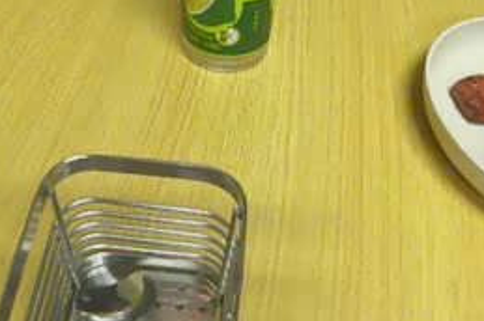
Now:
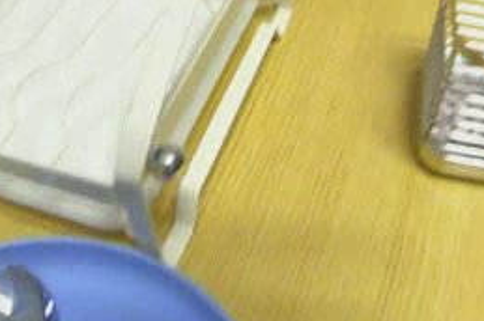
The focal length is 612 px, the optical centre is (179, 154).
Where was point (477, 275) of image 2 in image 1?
out of view
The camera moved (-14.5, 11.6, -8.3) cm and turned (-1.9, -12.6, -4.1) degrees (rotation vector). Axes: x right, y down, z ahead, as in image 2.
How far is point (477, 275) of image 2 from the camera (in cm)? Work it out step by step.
Same point in image 1: out of view, so can't triangulate
Depth by eye ≈ 27.4 cm
